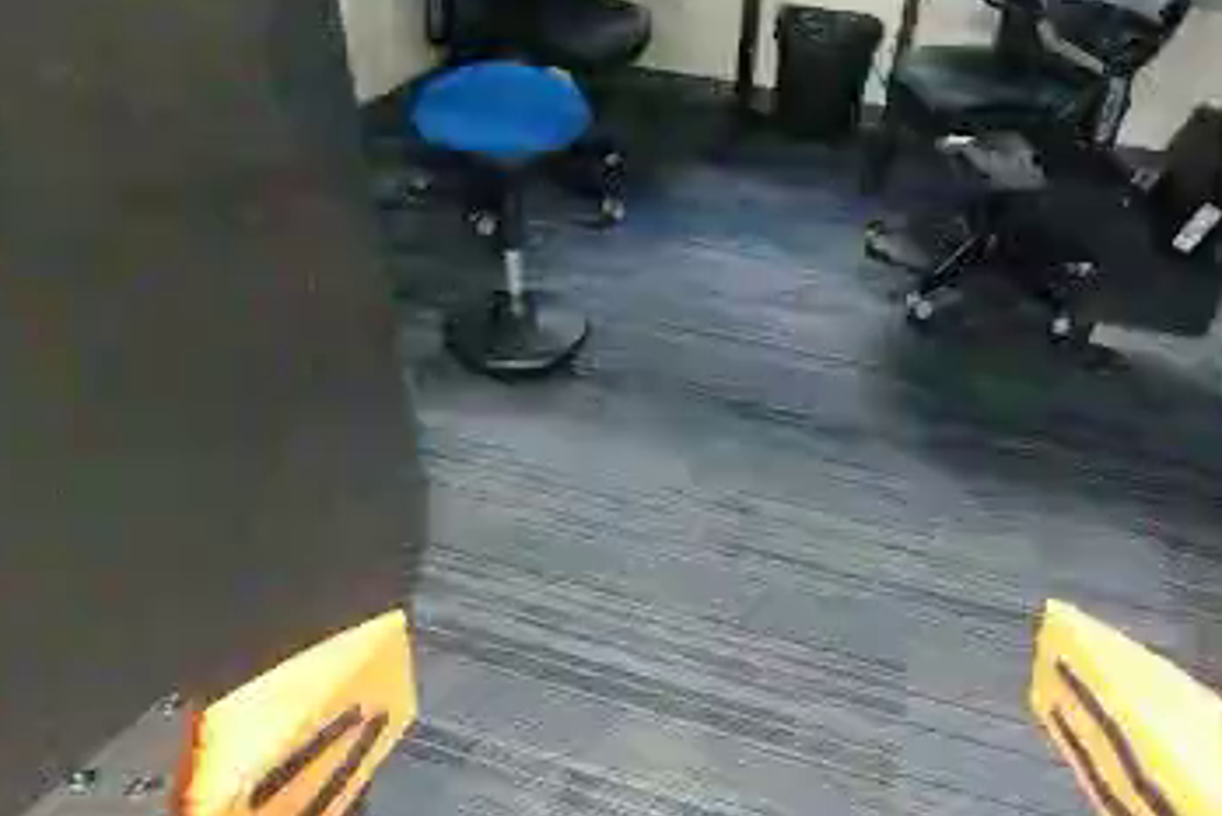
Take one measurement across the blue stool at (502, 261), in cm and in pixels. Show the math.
True size ≈ 60.2 cm
Edges: (502, 64), (502, 376)
Size in pixels = 376 - 64 = 312 px
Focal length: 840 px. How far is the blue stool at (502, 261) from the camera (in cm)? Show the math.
Depth = focal length * true size / size in pixels = 840 * 60.2 / 312 = 162.1 cm
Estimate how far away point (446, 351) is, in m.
1.833
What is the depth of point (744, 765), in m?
1.150
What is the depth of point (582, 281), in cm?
212.8
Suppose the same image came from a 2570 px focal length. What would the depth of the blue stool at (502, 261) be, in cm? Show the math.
Depth = focal length * true size / size in pixels = 2570 * 60.2 / 312 = 495.9 cm
